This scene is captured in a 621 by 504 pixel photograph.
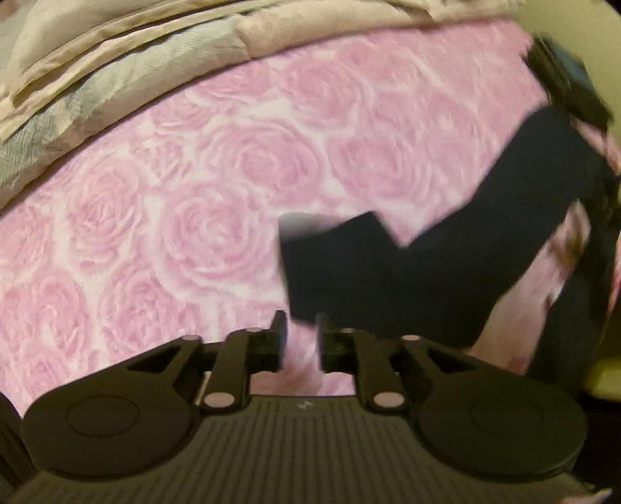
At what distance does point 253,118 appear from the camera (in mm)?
330

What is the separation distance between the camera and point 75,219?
0.262m

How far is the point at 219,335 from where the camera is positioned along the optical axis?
261 millimetres

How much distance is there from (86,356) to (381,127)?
1.504 feet

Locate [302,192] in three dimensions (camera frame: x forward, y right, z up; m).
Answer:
(0.313, -0.012, 0.070)

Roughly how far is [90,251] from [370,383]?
1.087ft

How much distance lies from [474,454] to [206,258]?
0.280 metres

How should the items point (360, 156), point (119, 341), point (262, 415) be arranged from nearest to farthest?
point (262, 415), point (119, 341), point (360, 156)

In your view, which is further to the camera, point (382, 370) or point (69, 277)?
point (69, 277)

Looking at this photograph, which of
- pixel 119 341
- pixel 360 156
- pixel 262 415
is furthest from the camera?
pixel 360 156

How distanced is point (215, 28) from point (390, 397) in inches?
18.64

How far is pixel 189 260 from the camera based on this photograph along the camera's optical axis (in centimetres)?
27.6

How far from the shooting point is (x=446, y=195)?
0.340 m

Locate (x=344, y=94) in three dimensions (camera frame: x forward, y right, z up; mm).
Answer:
(360, 44, 228)

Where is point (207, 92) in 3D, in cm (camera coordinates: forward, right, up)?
(33.3, -14.6, 22.6)

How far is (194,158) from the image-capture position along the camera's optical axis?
12.01 inches

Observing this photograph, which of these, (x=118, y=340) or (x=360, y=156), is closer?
(x=118, y=340)

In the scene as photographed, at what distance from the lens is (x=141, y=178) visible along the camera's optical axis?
0.288 metres

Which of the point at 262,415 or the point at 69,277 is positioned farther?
the point at 69,277

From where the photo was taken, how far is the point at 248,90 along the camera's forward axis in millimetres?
342

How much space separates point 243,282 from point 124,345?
14.8 cm

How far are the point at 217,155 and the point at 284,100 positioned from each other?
120 mm

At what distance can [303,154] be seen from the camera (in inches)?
12.81
